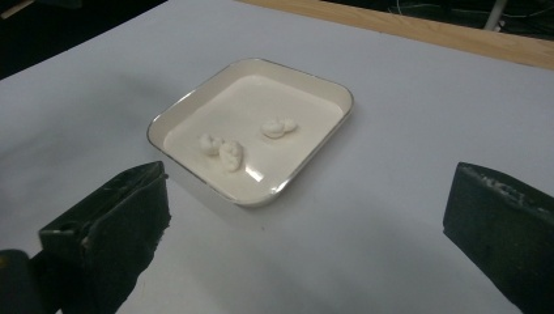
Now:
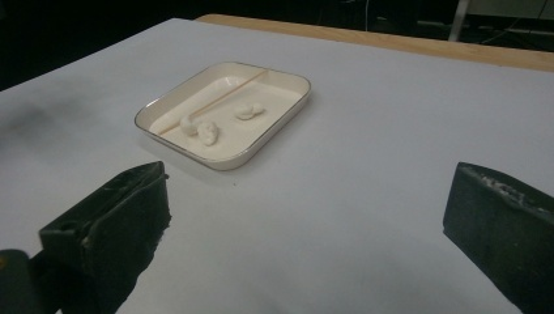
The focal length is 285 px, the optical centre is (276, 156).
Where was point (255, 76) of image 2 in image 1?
[286, 78]
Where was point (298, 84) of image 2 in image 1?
[338, 95]
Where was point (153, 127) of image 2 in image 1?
[168, 142]
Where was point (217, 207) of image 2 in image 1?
[243, 260]
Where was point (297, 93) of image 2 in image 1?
[336, 106]
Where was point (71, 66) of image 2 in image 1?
[78, 48]
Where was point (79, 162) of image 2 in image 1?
[86, 181]
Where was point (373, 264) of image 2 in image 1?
out of view
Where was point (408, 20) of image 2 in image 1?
out of view
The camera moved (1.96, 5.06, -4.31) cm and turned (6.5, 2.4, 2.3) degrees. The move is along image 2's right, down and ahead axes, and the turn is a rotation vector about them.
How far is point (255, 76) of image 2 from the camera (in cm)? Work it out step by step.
Same point in image 1: (286, 78)
Lens distortion: small
Corrected for the turn = (286, 78) rotated by (-6.5, -2.4, -2.3) degrees = (272, 112)
Shift in y = 112 - 76 = 36 px
Pixels from centre = 112 - 156 = -44 px
Depth = (focal length × move down - pixels from centre × move ahead) / shift = (285 × 5.06 - (-44) × (-4.31)) / 36 = (1442.1 - 189.64) / 36 = 1252.46 / 36 = 34.8 cm
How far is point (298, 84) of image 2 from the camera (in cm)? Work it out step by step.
Same point in image 1: (338, 95)
Lens distortion: small
Corrected for the turn = (338, 95) rotated by (-6.5, -2.4, -2.3) degrees = (323, 126)
Shift in y = 126 - 84 = 42 px
Pixels from centre = 126 - 156 = -30 px
Depth = (focal length × move down - pixels from centre × move ahead) / shift = (285 × 5.06 - (-30) × (-4.31)) / 42 = (1442.1 - 129.3) / 42 = 1312.8 / 42 = 31.3 cm
